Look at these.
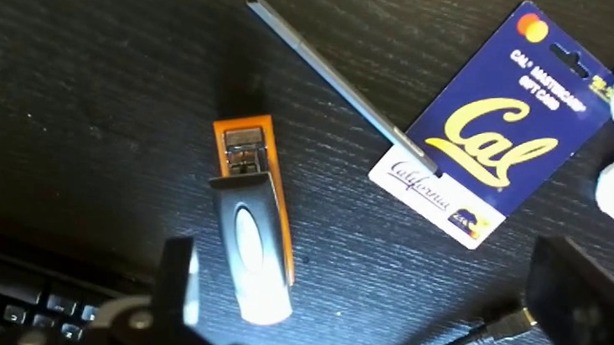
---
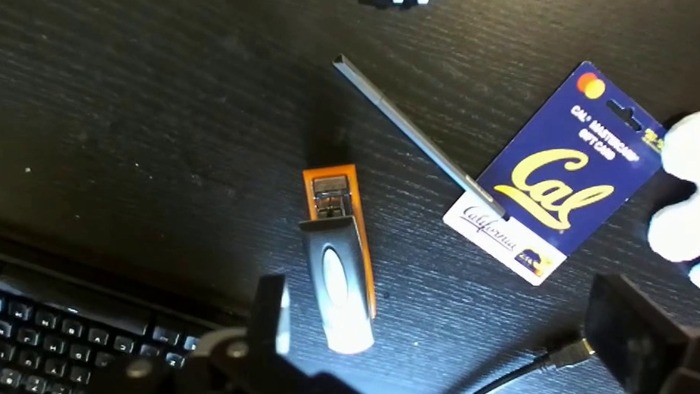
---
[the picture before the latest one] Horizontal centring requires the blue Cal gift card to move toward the left.
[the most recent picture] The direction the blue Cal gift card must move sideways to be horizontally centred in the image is left.
